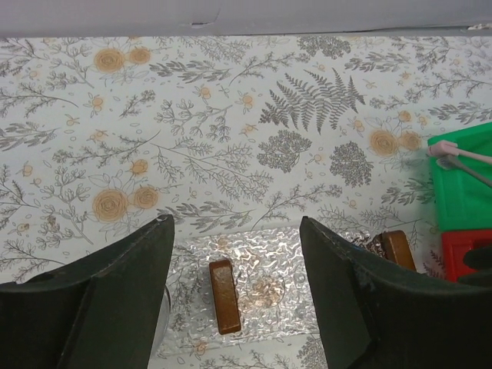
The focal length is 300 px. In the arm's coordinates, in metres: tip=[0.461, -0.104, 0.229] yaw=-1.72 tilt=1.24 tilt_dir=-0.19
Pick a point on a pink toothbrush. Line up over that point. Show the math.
Pink toothbrush: at (441, 149)
Where the gripper would land: (222, 257)
Offset right in the picture ≈ 0.251 m
Offset up in the picture ≈ 0.130 m
Picture right, in the arm's axes = (cos(yaw), sin(yaw)) = (cos(-1.72), sin(-1.72)) = (-0.149, -0.989)
Picture up, in the arm's axes = (-sin(yaw), cos(yaw)) = (0.989, -0.149)
Move = offset right * picture right + offset up * picture up = 0.251 * (-0.149, -0.989) + 0.130 * (0.989, -0.149) = (0.091, -0.268) m
Target = tip + move = (0.461, -0.104) + (0.091, -0.268) = (0.552, -0.372) m
Length of the move = sqrt(0.091^2 + (-0.268)^2) = 0.283 m
Lined up before moving (within 0.02 m)? 0.283 >= 0.02, so no
